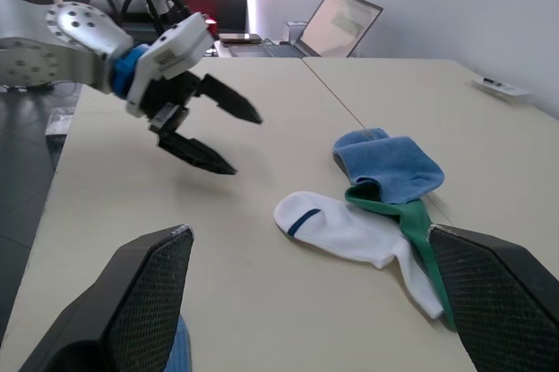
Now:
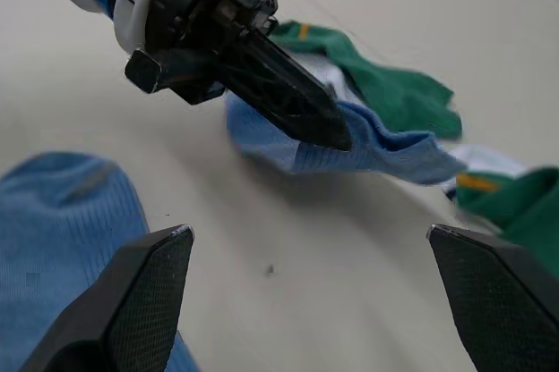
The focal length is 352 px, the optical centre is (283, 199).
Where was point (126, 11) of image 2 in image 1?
moved
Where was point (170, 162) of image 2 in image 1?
[229, 316]
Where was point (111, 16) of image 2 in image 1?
moved
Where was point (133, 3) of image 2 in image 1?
moved
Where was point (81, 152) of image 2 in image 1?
hidden
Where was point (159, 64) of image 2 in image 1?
moved
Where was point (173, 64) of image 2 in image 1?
moved
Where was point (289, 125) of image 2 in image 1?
moved
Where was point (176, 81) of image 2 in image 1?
moved
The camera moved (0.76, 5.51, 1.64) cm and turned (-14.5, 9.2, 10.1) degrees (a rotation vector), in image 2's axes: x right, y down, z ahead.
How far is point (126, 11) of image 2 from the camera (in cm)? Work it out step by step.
Match in image 1: it moved, so can't triangulate
Depth by eye ≈ 16.4 cm
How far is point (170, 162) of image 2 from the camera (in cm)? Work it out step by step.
Match in image 1: (229, 316)
Lens distortion: small
Without the rotation = (229, 316) rotated by (14.5, -9.2, -10.1) degrees = (187, 238)
Shift in y = 238 − 162 = 76 px
Pixels from centre = 238 − 199 = 39 px
Depth = (focal length × move down − pixels from centre × move ahead) / shift = (352 × 5.51 − 39 × 1.64) / 76 = (1939.52 − 63.96) / 76 = 1875.56 / 76 = 24.7 cm
